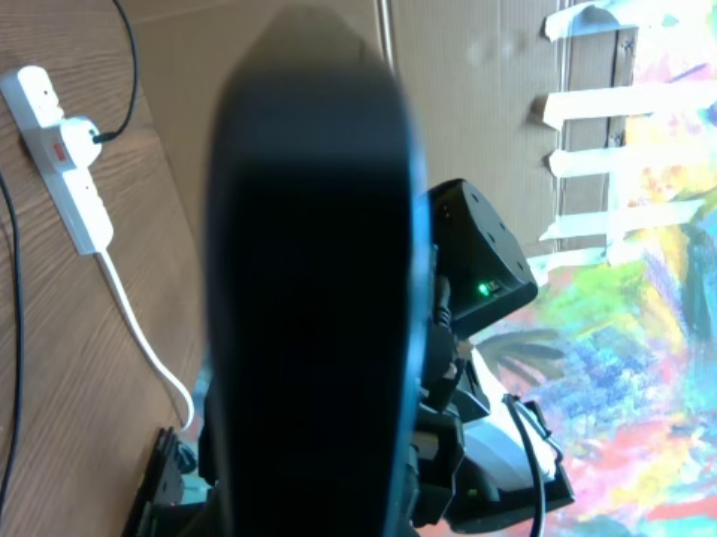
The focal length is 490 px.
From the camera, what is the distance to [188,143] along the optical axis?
34.72 inches

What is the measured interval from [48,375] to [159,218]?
39.9cm

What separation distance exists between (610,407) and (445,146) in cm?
86.4

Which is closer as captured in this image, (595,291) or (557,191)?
(557,191)

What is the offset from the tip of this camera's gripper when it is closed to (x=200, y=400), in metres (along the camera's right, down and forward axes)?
(-0.271, 0.201, 0.744)

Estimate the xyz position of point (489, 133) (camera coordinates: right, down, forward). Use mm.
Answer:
(242, -253, 934)

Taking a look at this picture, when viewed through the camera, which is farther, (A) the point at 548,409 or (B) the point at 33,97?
(A) the point at 548,409

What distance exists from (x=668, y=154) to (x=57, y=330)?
3.541ft

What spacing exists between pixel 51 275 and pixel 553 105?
0.862m

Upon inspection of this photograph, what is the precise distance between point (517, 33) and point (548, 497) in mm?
740

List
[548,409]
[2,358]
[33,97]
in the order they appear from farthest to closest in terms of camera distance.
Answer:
[548,409] → [33,97] → [2,358]

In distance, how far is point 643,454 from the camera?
142.4cm

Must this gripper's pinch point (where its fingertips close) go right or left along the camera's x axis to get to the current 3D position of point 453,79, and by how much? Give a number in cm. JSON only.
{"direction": "right", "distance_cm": 17.6}

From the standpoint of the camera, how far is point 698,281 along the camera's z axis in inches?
45.02

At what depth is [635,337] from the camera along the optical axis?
121.4 cm

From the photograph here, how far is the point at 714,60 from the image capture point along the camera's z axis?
908 mm

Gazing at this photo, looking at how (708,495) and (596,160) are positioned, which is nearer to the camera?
(596,160)

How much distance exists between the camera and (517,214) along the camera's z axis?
40.28 inches

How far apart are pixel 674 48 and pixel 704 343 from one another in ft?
2.356

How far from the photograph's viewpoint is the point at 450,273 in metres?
0.223

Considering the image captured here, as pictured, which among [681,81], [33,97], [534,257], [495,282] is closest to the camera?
[495,282]

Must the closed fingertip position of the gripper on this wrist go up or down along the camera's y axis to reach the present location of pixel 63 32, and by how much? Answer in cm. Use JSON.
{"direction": "up", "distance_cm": 33.7}

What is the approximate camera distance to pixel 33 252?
1.492ft

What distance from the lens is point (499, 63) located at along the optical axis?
87.4cm

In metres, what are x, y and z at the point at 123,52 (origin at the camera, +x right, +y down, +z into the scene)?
(-0.386, -0.355, 0.759)

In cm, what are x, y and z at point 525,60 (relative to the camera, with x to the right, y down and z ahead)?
(28.9, -36.5, 87.6)

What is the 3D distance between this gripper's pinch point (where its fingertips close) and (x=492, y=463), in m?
0.334
